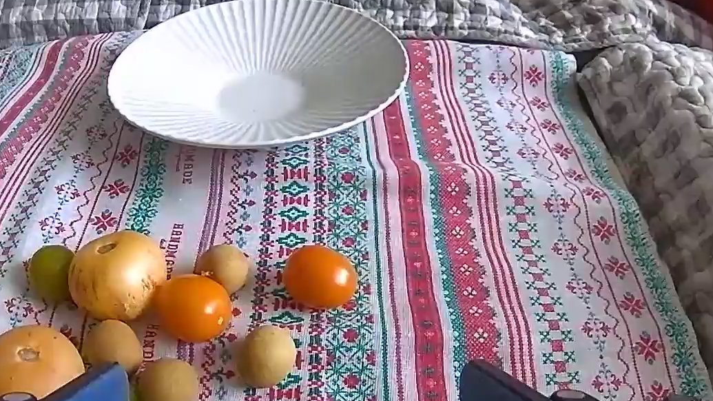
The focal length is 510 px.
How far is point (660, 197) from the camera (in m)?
0.29
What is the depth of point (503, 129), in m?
0.34
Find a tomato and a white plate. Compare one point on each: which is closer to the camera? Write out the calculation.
Tomato: pixel (318, 276), depth ≈ 24.0 cm
White plate: pixel (249, 71), depth ≈ 38.5 cm
Comparison: 24.0 < 38.5
Closer: tomato
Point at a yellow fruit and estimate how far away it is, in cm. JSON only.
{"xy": [116, 273], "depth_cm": 22.6}
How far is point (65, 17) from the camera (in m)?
0.43
